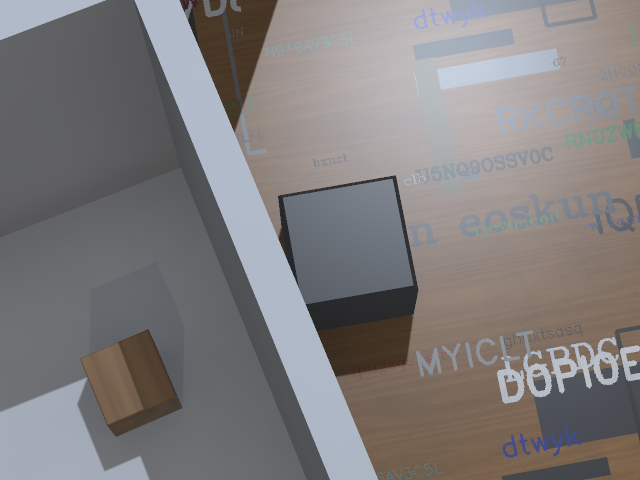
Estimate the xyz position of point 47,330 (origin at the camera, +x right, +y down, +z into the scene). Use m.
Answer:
(-0.099, 0.033, 0.646)

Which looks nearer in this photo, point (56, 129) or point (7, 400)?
point (56, 129)

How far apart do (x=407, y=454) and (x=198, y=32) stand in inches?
7.05

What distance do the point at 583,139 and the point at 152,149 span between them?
162mm

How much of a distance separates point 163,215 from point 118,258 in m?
0.023

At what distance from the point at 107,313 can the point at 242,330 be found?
0.050 m

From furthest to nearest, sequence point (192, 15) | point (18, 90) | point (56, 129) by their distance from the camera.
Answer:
point (192, 15), point (56, 129), point (18, 90)

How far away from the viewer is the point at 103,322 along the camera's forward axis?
647 millimetres

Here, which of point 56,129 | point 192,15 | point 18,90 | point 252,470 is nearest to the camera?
point 18,90

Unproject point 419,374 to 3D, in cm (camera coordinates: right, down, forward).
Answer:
(3.6, 4.9, 64.4)

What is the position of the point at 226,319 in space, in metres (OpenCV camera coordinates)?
(-0.034, 0.029, 0.647)

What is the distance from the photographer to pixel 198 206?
0.636 metres

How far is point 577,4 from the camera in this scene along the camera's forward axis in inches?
26.79

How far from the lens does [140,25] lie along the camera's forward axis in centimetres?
52.5

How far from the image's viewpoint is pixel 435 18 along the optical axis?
679mm

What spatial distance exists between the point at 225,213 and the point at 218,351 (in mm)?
168

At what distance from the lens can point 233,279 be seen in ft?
1.903

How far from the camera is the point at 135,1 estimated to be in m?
0.500

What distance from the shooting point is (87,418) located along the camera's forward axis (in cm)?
63.8

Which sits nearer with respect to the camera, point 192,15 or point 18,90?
point 18,90

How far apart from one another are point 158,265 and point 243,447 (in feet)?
0.243

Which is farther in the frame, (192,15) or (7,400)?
(192,15)

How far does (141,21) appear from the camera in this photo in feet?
1.669
